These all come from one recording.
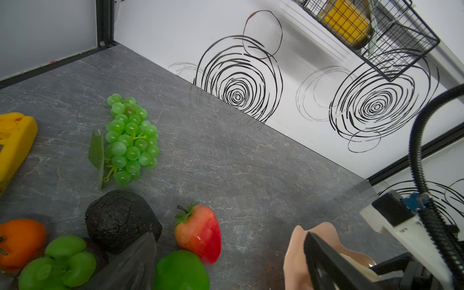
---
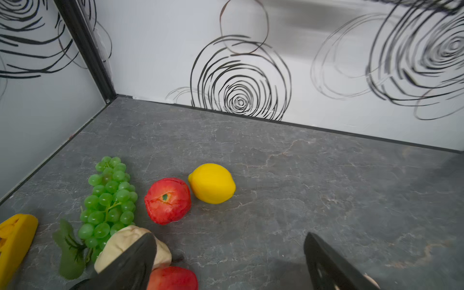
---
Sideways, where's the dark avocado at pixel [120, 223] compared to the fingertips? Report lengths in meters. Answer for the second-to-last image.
left by 0.113
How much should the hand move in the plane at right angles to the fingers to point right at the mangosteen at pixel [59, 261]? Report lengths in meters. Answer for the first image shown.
left by 0.133, then down by 0.044
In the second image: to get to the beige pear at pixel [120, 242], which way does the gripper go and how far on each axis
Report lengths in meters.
left by 0.138, then down by 0.104, then forward by 0.074
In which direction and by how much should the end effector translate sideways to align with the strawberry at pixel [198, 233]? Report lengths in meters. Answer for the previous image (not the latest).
left by 0.039
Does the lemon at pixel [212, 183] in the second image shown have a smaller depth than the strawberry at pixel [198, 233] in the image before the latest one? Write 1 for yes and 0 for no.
0
